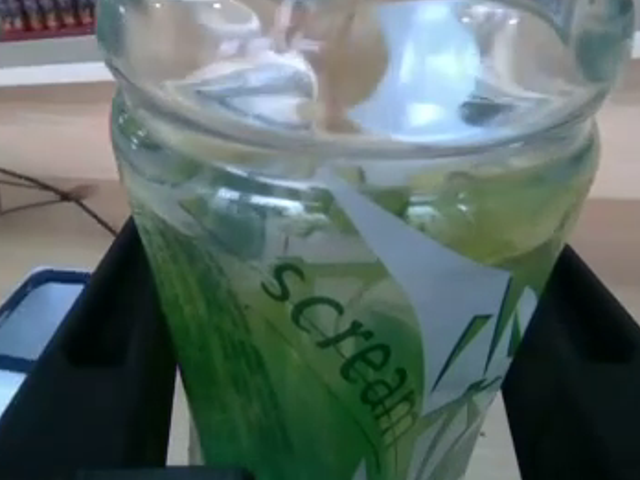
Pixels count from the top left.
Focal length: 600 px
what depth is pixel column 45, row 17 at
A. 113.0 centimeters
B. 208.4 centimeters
B
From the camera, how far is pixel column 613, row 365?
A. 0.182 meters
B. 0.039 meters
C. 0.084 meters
C
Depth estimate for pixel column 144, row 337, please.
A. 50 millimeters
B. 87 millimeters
B
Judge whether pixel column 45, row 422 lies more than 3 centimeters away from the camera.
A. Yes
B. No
A
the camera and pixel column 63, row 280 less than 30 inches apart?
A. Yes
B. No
A
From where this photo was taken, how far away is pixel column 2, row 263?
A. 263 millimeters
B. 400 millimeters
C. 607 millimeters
C
